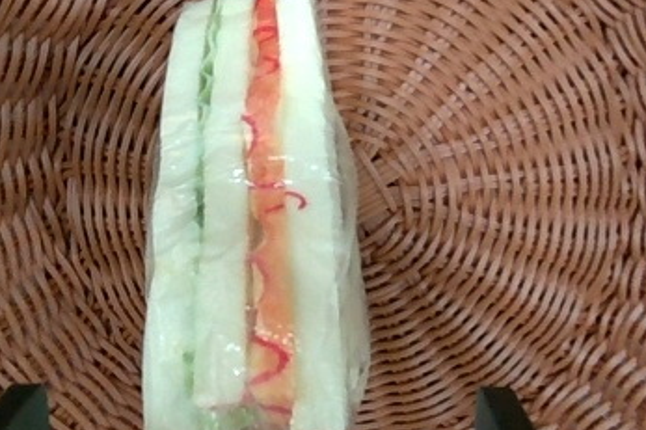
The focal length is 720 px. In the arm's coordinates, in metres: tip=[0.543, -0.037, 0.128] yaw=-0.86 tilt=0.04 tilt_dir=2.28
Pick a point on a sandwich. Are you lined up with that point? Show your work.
Sandwich: at (252, 250)
Going straight down, the gripper lands at: (269, 390)
Offset right in the picture ≈ -0.006 m
Offset up in the picture ≈ 0.027 m
Picture right, in the arm's axes = (cos(yaw), sin(yaw)) = (cos(-0.86), sin(-0.86)) = (0.652, -0.758)
Picture up, in the arm's axes = (-sin(yaw), cos(yaw)) = (0.758, 0.652)
Move = offset right × picture right + offset up × picture up = -0.006 × (0.652, -0.758) + 0.027 × (0.758, 0.652) = (0.017, 0.022) m
New position = tip + move = (0.543, -0.037) + (0.017, 0.022) = (0.560, -0.015) m
Distance to move = √(0.017² + 0.022²) = 0.028 m
Lined up (within 0.02 m)? 0.028 ≥ 0.02, so no
